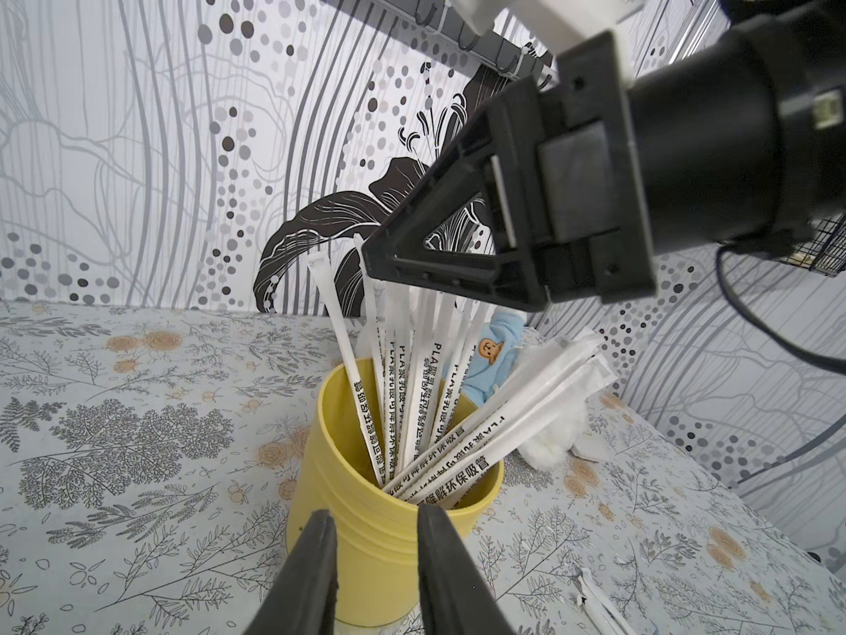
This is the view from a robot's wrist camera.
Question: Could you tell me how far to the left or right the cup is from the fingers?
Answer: 0.7 inches to the left

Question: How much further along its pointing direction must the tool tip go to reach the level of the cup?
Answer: 2.4 inches

